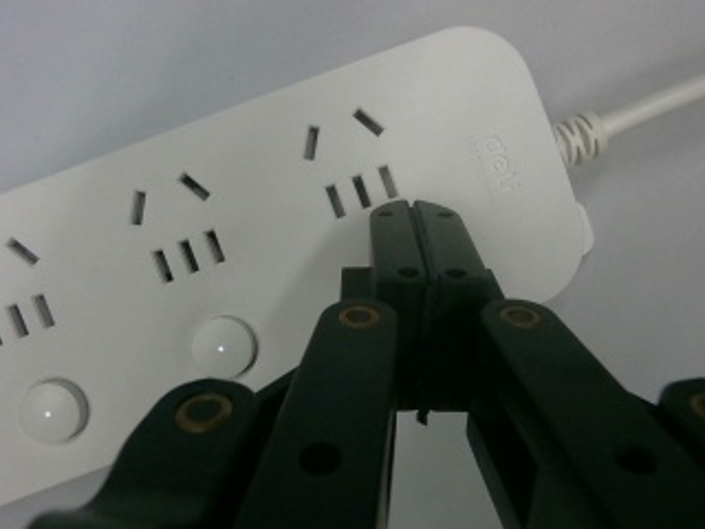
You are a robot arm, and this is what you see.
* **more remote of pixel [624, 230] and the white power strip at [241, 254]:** pixel [624, 230]
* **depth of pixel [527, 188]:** 10.8 cm
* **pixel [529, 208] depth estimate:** 10.9 cm
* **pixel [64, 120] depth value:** 14.3 cm
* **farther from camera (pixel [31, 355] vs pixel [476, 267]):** pixel [31, 355]
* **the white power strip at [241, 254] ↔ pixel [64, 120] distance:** 7.7 cm
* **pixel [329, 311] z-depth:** 7.6 cm
